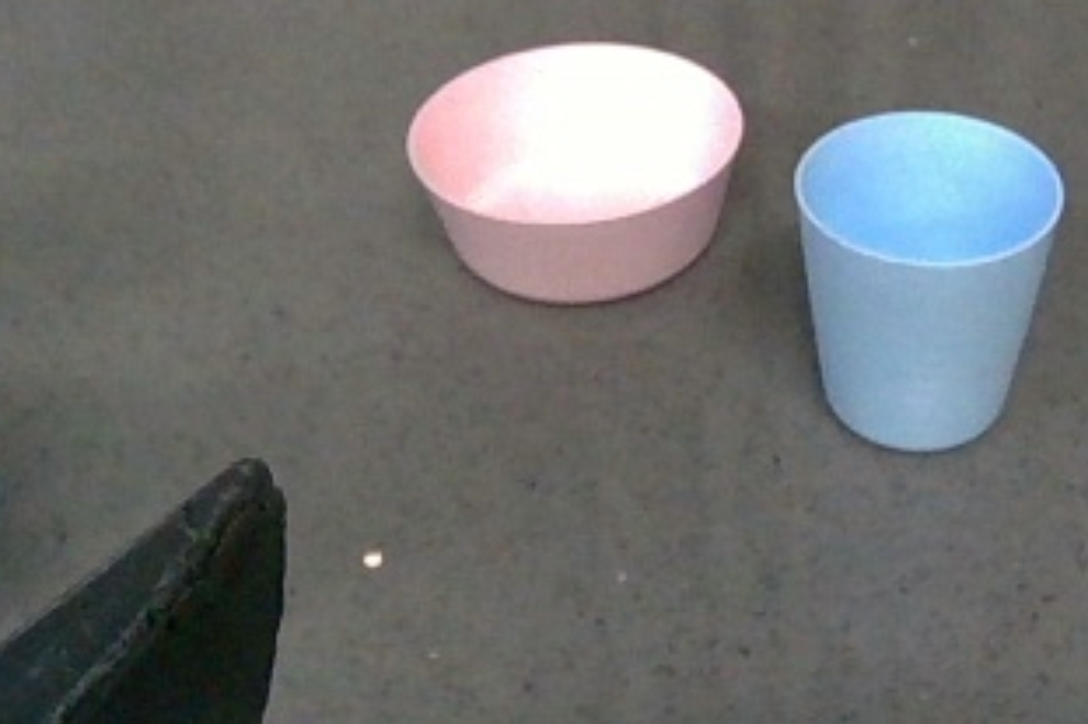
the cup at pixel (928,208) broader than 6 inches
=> No
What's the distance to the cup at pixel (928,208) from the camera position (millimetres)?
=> Around 447 millimetres
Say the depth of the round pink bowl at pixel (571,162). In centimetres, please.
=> Around 56.0 centimetres
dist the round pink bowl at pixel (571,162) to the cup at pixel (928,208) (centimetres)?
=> Around 17.1 centimetres
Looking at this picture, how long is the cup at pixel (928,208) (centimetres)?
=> Around 10.4 centimetres
